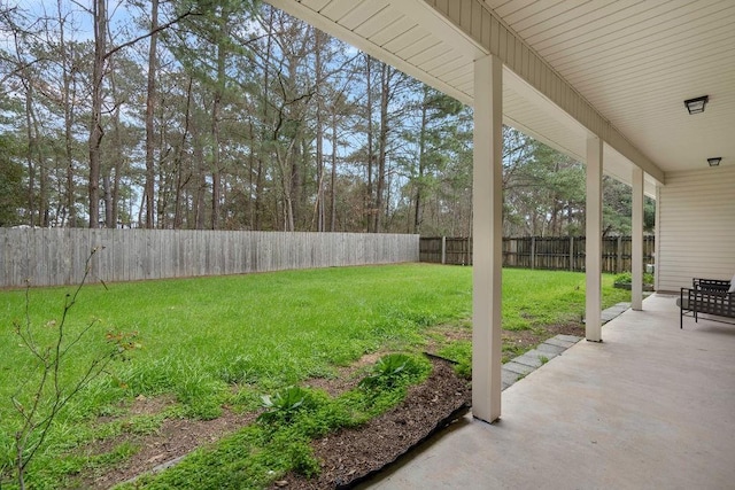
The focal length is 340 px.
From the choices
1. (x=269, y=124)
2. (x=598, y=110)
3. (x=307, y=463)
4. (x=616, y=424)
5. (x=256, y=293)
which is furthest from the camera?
(x=269, y=124)

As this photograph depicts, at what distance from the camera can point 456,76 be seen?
8.69 ft

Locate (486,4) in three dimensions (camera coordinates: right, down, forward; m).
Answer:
(0.68, -1.39, 1.96)

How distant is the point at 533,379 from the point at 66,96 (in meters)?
11.4

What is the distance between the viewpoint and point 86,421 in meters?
2.05

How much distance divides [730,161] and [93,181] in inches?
512

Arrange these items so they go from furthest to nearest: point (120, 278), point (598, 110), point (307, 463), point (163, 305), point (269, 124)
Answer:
1. point (269, 124)
2. point (120, 278)
3. point (163, 305)
4. point (598, 110)
5. point (307, 463)

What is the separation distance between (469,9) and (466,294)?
5448 mm

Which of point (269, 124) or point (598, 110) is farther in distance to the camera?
point (269, 124)

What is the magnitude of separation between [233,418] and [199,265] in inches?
305

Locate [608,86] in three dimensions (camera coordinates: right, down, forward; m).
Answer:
(2.14, -1.41, 3.03)

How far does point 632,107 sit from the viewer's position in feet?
11.4

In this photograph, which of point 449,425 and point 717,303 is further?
point 717,303

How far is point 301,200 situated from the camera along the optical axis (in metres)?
17.0

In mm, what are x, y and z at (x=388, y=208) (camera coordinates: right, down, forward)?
(1196, -2069, 19156)

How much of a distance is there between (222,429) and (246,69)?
9.76m

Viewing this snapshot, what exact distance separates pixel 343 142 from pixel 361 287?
366 inches

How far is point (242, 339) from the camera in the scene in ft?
11.7

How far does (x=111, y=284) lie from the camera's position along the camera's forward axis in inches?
286

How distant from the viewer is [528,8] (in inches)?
78.5

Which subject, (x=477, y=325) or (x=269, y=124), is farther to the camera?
(x=269, y=124)

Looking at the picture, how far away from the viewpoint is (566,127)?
3699 millimetres

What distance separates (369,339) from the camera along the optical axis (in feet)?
12.5
